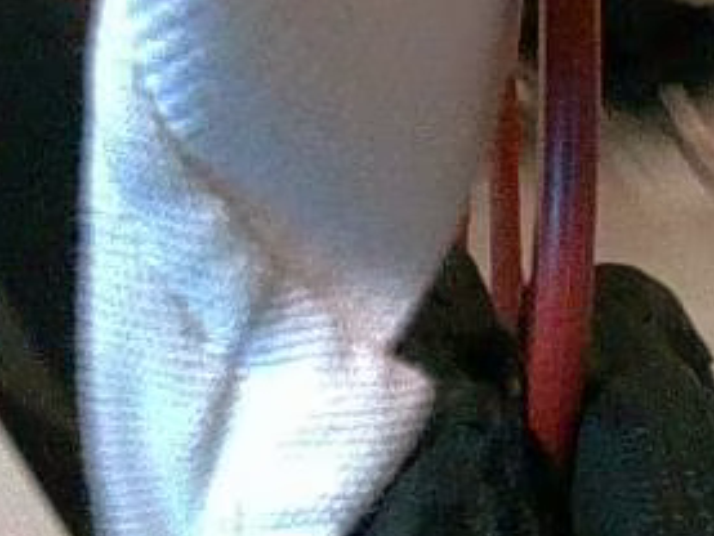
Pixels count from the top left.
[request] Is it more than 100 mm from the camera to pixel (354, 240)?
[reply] no
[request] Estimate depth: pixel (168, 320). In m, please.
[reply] Somewhere near 0.070 m.
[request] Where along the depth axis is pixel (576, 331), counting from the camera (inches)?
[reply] I'd say 2.8 in.
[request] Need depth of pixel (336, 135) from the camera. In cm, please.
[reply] Maybe 6.5 cm.
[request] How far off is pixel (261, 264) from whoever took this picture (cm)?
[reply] The depth is 6.7 cm.
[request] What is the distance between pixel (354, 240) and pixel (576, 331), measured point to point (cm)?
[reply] Close to 1.7 cm.
